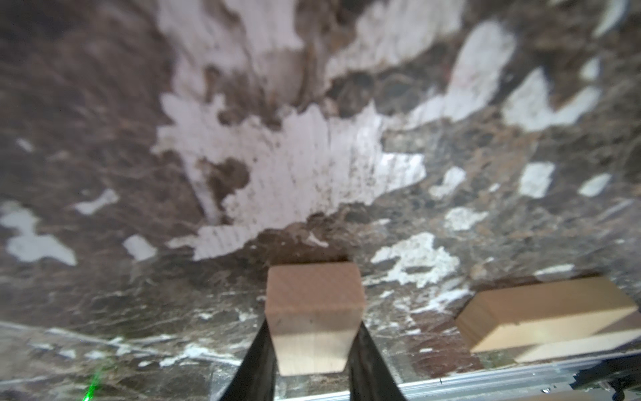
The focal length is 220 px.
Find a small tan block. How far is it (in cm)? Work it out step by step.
Position in the image: (314, 304)
Edges: (267, 321), (362, 316)
Size in the image = √((362 − 267)² + (321 − 316)²) = 95 px
Actual size ≈ 2.7 cm
Distance from the camera = focal length × actual size ÷ size in the image = 220 × 2.7 ÷ 95 = 6.3 cm
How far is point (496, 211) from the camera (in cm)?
6.7
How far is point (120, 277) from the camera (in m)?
0.069
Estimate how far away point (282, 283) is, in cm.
6.5
